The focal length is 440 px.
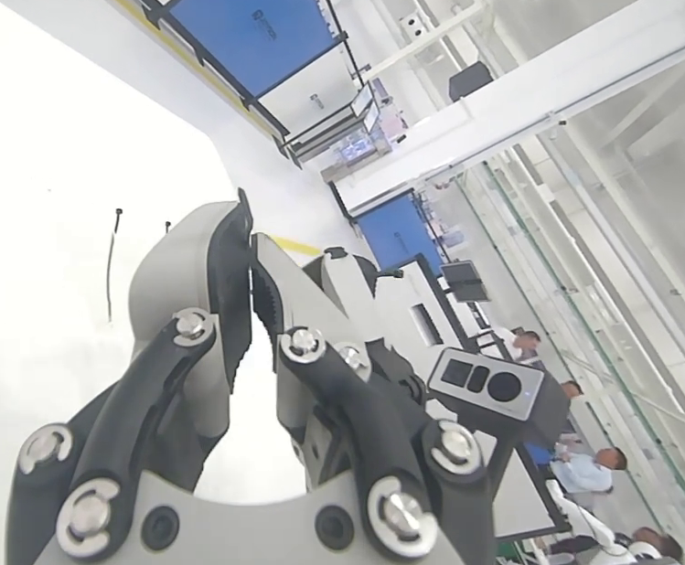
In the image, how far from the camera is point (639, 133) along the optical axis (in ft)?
14.910

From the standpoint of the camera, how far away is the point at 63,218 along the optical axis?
30.0cm

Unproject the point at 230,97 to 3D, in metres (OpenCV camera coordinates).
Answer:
(-0.817, -1.374, 2.818)

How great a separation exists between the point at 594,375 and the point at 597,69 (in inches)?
144.97

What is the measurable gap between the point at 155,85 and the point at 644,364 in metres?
5.918

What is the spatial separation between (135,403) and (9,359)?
0.221 m

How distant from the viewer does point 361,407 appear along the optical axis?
0.083m

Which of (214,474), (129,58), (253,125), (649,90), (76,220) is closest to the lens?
(76,220)

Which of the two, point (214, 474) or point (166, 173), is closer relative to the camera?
point (214, 474)

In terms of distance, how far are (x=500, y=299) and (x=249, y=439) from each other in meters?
5.757

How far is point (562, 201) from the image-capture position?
17.961 feet

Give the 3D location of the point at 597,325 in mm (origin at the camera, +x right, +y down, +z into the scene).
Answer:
(2875, 437, 5645)

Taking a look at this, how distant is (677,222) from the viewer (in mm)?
4685

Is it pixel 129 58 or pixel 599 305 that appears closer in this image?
pixel 129 58

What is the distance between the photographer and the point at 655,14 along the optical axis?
10.340ft

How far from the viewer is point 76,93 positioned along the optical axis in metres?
0.365

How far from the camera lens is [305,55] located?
2872 millimetres

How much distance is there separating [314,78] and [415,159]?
145.9cm

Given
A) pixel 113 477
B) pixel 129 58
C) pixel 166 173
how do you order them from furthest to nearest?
pixel 129 58 > pixel 166 173 > pixel 113 477

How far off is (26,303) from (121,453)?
0.822 ft

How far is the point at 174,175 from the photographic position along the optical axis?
0.514 metres

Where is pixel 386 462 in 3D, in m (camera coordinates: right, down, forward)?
(0.006, 0.029, 0.074)

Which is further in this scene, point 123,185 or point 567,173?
point 567,173
